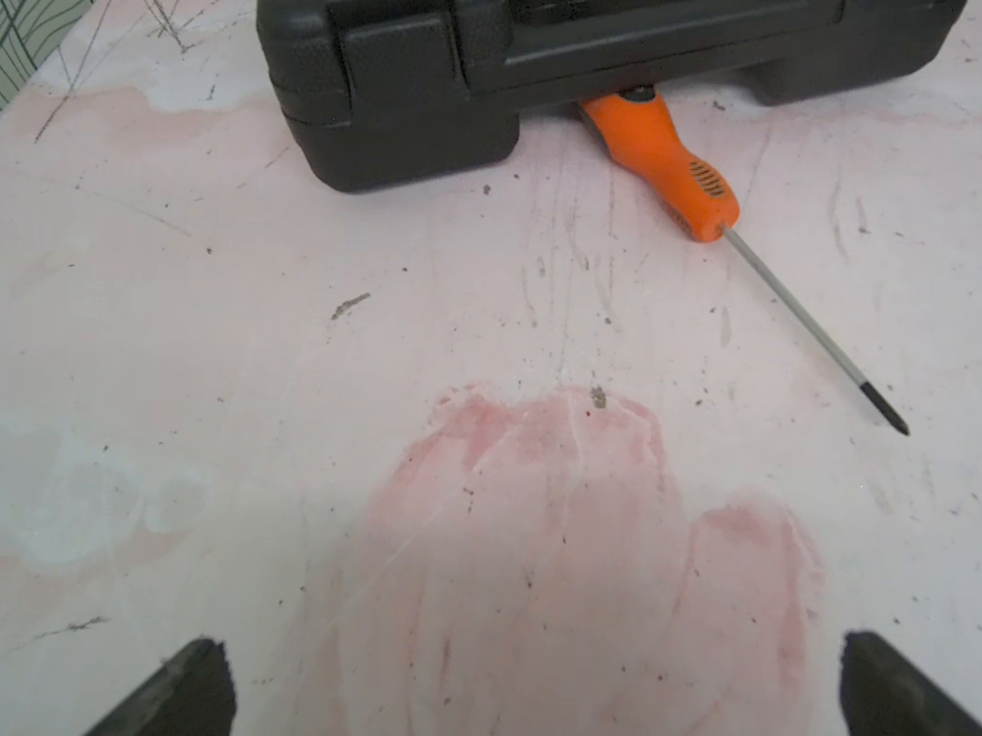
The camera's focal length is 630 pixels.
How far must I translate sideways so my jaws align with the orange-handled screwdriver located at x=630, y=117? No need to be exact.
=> 3 cm to the right
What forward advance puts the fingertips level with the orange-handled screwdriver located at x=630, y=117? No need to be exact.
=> 15 cm
